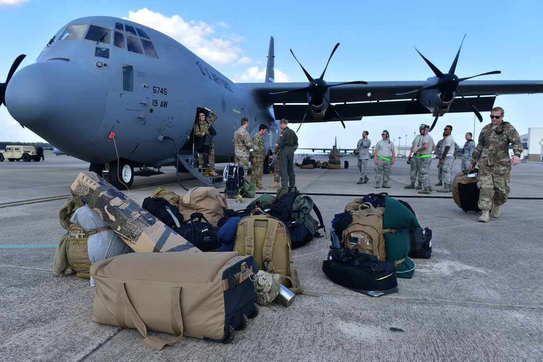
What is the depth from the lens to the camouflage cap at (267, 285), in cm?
240.4
